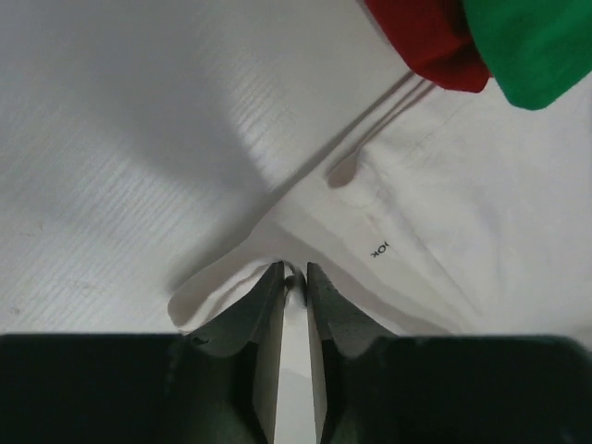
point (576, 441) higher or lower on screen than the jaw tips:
lower
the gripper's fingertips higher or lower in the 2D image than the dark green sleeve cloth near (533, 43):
lower
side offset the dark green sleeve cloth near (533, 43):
0.07 meters to the right
